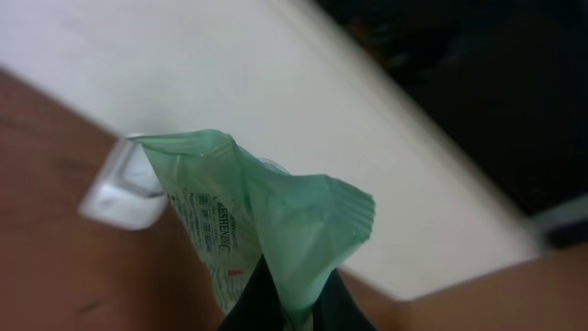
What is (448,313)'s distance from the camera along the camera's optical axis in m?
0.745

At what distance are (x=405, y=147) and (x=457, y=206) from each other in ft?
0.649

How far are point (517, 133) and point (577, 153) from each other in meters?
0.136

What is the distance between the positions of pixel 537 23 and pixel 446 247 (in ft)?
1.546

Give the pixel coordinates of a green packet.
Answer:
(266, 216)

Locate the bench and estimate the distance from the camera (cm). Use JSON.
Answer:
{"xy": [55, 275], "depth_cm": 37.2}

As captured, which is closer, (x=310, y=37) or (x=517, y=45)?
(x=310, y=37)

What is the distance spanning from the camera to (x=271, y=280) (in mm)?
72

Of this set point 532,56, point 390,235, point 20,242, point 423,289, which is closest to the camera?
point 20,242

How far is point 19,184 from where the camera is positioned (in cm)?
39.7

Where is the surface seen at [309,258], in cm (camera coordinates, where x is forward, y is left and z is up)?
(7.5, -0.5, -2.4)

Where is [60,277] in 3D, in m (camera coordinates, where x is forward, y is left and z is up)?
(0.375, 0.293, -0.144)

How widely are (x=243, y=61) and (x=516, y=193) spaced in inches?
24.53

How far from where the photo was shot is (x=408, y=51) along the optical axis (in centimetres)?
45.6

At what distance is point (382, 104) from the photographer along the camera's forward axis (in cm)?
46.2

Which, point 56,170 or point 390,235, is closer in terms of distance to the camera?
point 56,170

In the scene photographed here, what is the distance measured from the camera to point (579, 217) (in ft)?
2.090

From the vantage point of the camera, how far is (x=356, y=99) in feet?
1.499

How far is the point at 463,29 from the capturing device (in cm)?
43.9
